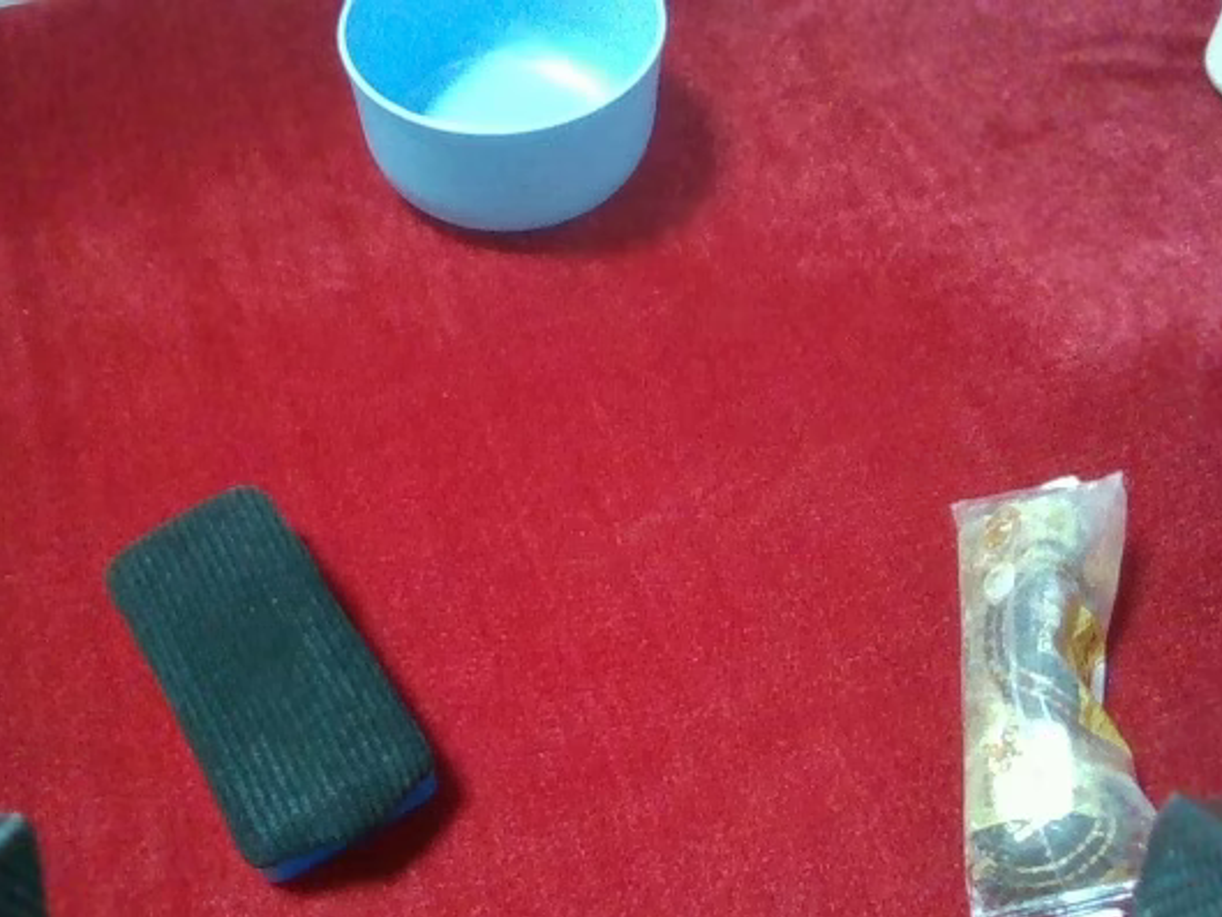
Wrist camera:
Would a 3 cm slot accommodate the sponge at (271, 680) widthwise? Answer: No
